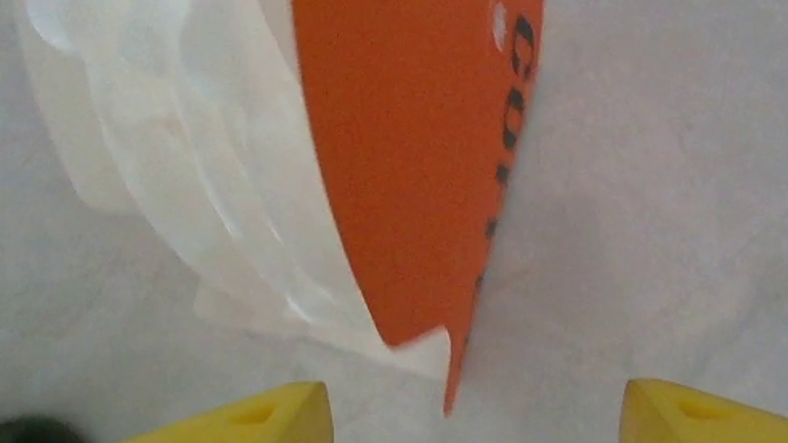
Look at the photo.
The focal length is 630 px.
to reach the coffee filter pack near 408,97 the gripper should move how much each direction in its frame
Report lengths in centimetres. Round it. left by 1 cm, up by 4 cm, forward by 3 cm
